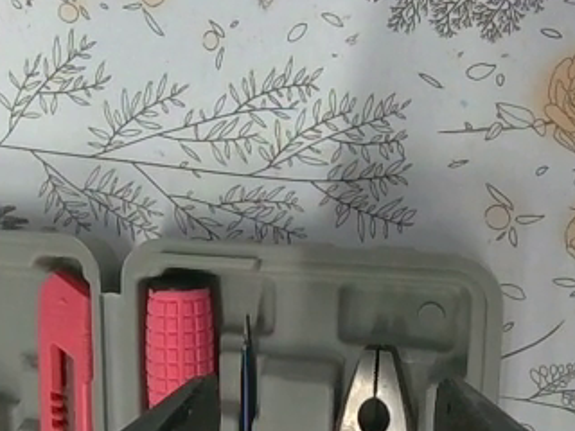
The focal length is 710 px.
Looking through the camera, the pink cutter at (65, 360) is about 256 mm away.
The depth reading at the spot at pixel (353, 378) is 215 mm.
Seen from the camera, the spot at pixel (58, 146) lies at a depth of 266 mm.
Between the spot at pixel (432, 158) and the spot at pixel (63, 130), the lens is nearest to the spot at pixel (432, 158).
